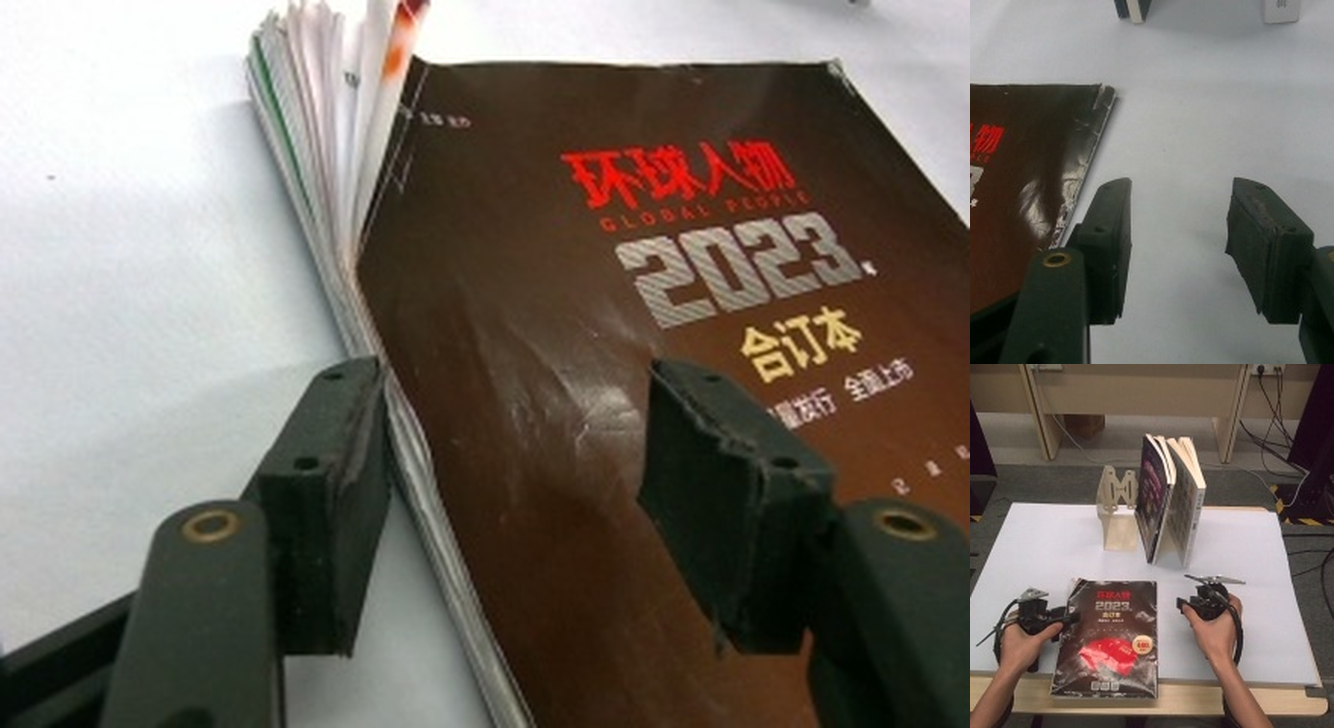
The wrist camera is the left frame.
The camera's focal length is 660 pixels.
- closest between the point at column 807, row 435 and the fanned pages near column 326, row 104: the fanned pages near column 326, row 104
- range to the point at column 450, row 158: 0.14 metres
- distance camera to the point at column 564, row 158: 0.16 metres
- distance from camera to the point at column 443, row 489: 0.11 metres
- the point at column 659, row 37 depth: 0.22 metres
- distance from camera to the point at column 801, row 226: 0.18 metres
- direct distance the fanned pages near column 326, row 104–the point at column 801, row 226: 0.13 metres
